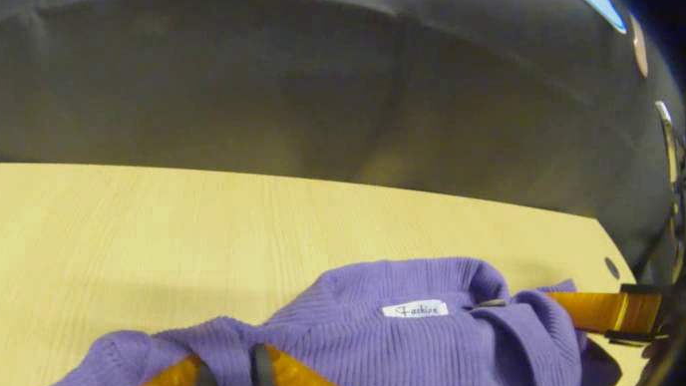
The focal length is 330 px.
Which is more close to camera, the spot at x=92, y=206 or the pale wooden desk at x=72, y=254? pale wooden desk at x=72, y=254
Which object, the purple ribbed knit garment at x=392, y=344 or the spot at x=402, y=137, has more distance to the camera? spot at x=402, y=137
The spot at x=66, y=224 is less than 33 cm from camera, true? Write 1 for yes and 0 for no. 1
How far back from the lens is the spot at x=504, y=262 (cm)? Round it. 29
The spot at x=76, y=377 — depth (cm)? Round it. 8
The spot at x=173, y=47 is how far from the camera (cm)? Round it. 21
Find the depth of the spot at x=360, y=116. I need it in cm. Round it. 29
